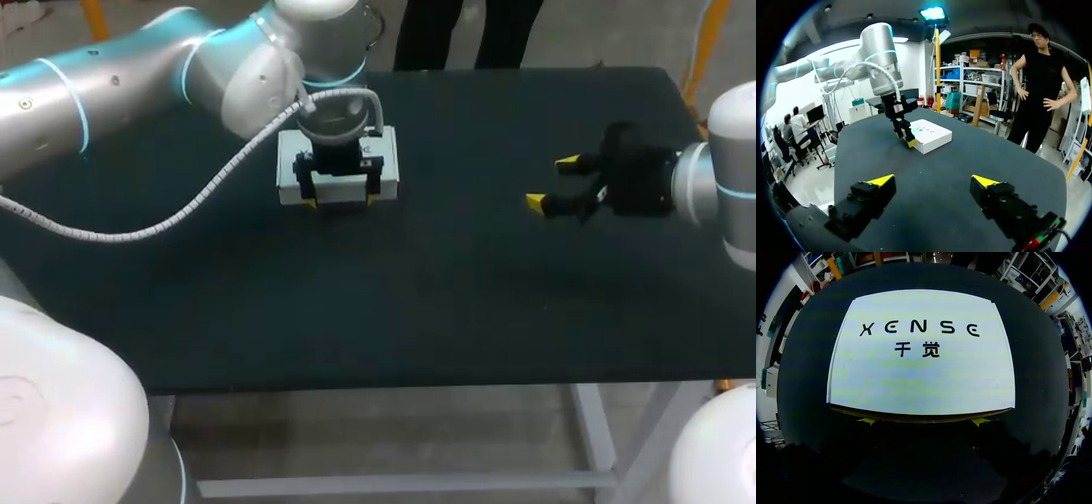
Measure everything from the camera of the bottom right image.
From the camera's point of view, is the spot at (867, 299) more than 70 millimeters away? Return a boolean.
true
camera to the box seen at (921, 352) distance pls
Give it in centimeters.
about 8.1 centimeters
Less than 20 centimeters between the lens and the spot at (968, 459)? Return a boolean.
true
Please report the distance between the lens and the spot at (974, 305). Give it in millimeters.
about 93 millimeters
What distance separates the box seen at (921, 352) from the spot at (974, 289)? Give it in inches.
about 8.2 inches
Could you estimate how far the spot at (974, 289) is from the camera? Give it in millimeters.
about 162 millimeters
